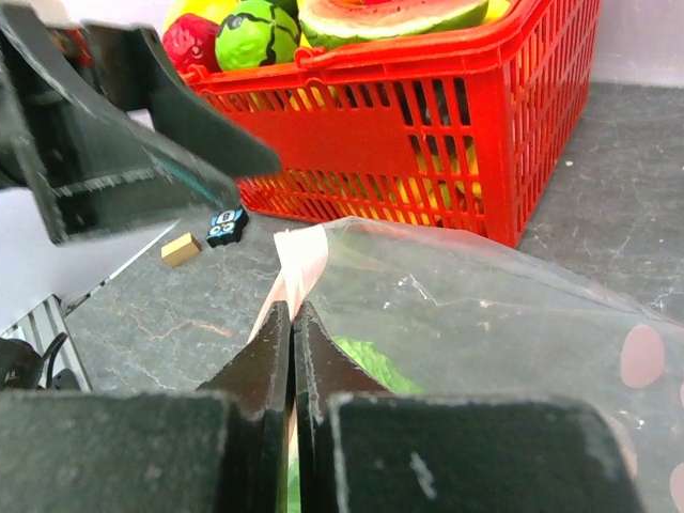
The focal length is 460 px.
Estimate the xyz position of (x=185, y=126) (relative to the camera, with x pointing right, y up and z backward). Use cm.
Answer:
(-9.6, 8.0, -27.6)

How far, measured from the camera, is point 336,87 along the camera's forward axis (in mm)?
369

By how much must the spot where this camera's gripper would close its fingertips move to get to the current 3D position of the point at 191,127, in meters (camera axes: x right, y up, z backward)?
(-0.076, 0.096, -0.127)

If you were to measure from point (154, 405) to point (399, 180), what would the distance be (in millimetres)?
420

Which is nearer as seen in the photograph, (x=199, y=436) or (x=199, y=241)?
(x=199, y=436)

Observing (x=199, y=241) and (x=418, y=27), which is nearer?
(x=418, y=27)

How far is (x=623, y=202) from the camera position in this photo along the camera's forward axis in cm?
46.4

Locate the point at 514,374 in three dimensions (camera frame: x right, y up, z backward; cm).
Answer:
(13.3, -9.2, -37.1)

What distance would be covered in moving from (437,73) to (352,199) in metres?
0.209

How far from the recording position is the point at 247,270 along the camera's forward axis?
59.1 centimetres

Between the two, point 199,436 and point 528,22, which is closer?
point 199,436

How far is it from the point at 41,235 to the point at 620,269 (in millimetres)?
765

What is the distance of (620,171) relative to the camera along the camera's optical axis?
491 mm

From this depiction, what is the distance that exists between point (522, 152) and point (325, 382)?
35.4 cm

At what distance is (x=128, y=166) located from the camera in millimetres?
196

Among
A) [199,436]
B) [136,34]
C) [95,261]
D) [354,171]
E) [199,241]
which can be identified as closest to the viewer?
[199,436]

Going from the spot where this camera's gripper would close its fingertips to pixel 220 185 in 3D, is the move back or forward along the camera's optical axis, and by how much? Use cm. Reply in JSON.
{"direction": "forward", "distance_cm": 5.3}

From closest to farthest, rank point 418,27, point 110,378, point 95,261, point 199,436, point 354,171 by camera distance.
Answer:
point 199,436, point 418,27, point 354,171, point 110,378, point 95,261

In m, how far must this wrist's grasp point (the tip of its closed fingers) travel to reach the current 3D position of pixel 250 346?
0.047

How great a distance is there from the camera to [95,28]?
23.5cm

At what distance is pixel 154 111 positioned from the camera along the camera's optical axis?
0.274 meters

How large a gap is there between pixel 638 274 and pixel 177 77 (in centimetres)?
39.2

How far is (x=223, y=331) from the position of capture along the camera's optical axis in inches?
20.85

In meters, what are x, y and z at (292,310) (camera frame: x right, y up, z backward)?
(-0.014, -0.015, -0.130)

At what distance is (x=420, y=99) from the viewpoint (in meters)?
0.348

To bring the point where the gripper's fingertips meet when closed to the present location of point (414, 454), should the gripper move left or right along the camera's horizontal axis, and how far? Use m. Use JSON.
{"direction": "right", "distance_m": 0.021}

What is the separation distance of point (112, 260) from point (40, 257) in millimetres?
116
